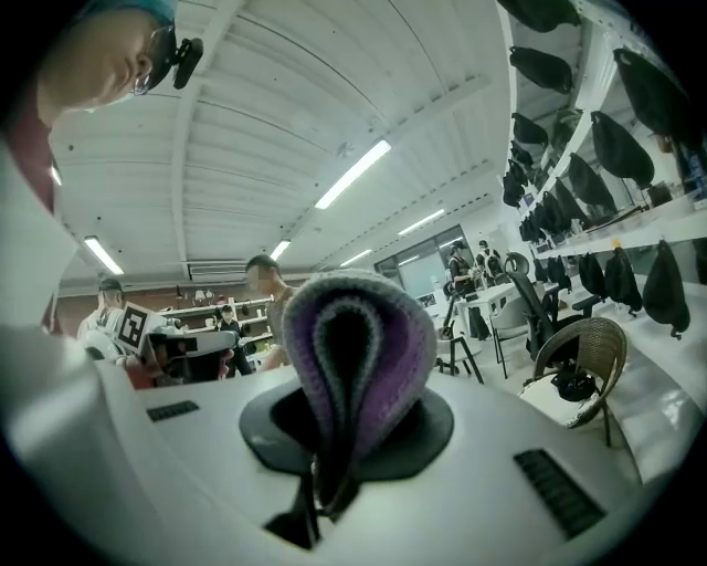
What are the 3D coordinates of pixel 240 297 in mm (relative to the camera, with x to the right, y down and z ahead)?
(-2915, 564, 3837)

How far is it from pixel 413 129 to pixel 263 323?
15.471 ft

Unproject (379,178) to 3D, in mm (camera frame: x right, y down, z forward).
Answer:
(430, -1558, 2416)

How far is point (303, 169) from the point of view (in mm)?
1864

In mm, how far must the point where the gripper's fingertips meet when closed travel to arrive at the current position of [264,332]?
4474

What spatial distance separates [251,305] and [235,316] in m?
0.499

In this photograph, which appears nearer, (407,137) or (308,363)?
(308,363)

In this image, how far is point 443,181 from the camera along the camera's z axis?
2.823 m

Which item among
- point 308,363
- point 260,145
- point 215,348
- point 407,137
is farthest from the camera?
point 407,137

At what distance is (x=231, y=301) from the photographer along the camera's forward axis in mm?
3234

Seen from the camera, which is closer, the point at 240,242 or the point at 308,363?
the point at 308,363

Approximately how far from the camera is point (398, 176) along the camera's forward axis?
245.7 cm

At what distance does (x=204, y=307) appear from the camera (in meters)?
2.784

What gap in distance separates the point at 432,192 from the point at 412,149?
57.33 inches

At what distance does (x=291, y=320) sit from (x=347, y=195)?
9.526ft

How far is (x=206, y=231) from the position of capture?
2211mm

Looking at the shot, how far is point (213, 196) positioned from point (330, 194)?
5.150 ft

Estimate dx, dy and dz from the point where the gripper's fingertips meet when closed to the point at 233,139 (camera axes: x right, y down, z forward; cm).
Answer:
(-116.1, -139.5, 103.9)

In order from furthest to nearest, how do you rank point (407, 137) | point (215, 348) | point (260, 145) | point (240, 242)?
1. point (240, 242)
2. point (407, 137)
3. point (260, 145)
4. point (215, 348)

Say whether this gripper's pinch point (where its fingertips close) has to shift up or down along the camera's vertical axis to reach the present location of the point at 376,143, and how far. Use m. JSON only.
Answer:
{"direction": "up", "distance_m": 1.368}

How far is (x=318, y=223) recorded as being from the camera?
3252 millimetres

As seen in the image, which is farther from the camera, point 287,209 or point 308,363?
point 287,209

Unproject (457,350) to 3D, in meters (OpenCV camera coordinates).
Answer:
(0.929, 0.659, 1.252)

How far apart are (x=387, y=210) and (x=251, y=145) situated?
2.838 meters

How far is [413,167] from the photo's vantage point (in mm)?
2307

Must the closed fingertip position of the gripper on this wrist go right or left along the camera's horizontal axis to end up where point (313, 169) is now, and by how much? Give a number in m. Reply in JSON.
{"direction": "left", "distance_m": 0.500}

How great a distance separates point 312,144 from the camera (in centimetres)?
154.2
